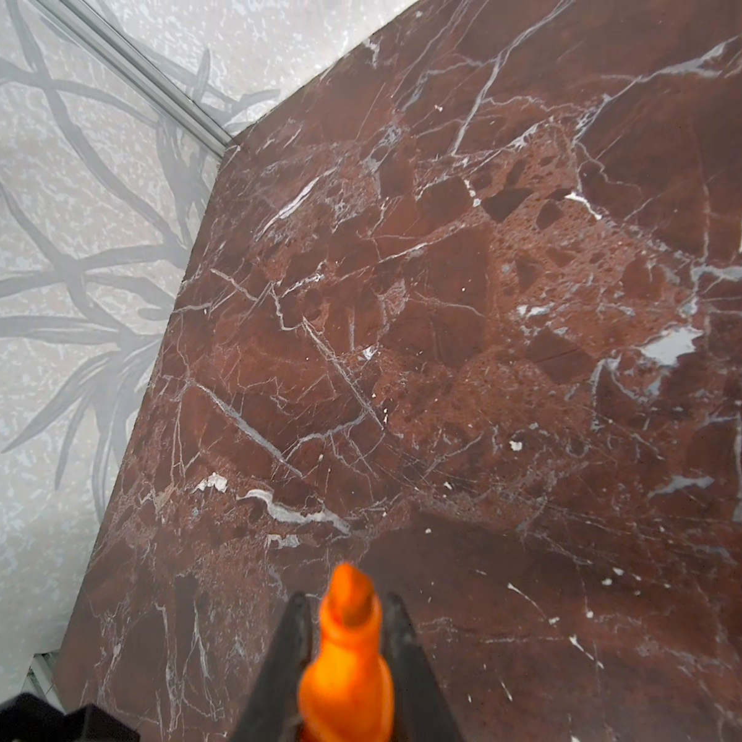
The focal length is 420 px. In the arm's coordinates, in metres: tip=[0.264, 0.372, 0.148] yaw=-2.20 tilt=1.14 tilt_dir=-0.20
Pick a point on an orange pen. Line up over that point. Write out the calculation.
Orange pen: at (344, 691)
Going straight down, the gripper lands at: (544, 613)
Gap right in the image: about 0.020 m (measured in the arm's xy plane; from this camera angle, the point appears left of the landing spot)
Gap up in the image: about -0.010 m
Image right, in the arm's axes = (cos(yaw), sin(yaw)) = (cos(-2.20), sin(-2.20)) = (-0.589, -0.808)
Image up, in the arm's axes = (-sin(yaw), cos(yaw)) = (0.808, -0.589)
Move = gap right * image right + gap up * image up = 0.020 * (-0.589, -0.808) + (-0.010) * (0.808, -0.589) = (-0.020, -0.010) m
Goal = tip + move = (0.264, 0.372) + (-0.020, -0.010) = (0.244, 0.362) m
Length of the move = sqrt((-0.020)^2 + (-0.010)^2) = 0.022 m
Lined up before the move (within 0.02 m)? 0.022 >= 0.02, so no
